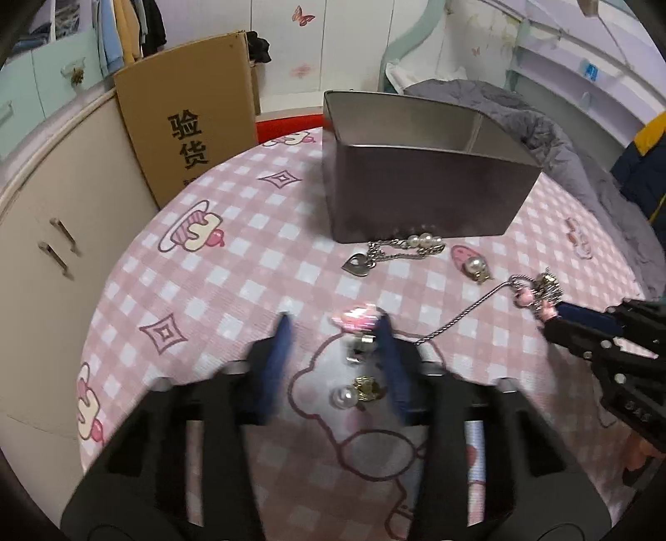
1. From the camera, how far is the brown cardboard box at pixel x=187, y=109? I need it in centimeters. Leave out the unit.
61.0
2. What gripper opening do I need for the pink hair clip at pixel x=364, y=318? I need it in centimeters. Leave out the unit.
1.4
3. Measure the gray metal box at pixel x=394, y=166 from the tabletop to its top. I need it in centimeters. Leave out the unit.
6.7
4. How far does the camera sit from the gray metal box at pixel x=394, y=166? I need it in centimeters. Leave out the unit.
11.9
